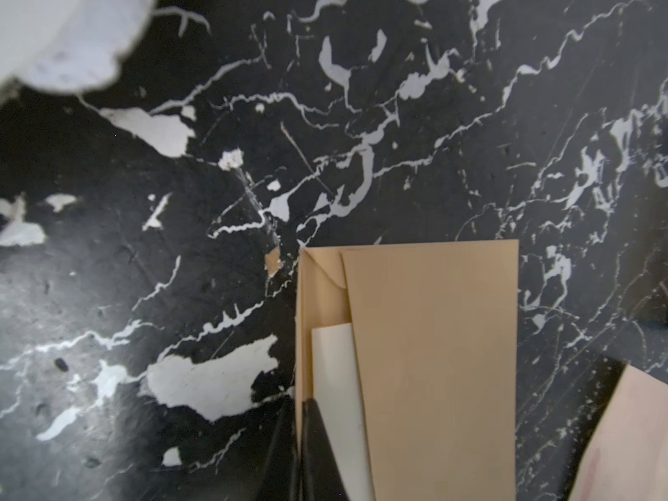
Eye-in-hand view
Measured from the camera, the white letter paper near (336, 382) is 11 centimeters away.
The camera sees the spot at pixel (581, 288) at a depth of 18 centimeters.
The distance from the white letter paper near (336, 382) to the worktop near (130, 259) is 8 centimeters.
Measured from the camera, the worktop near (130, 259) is 8 centimeters away.
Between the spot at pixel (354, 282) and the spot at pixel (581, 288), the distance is 15 centimeters.
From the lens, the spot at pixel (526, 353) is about 16 centimeters away.
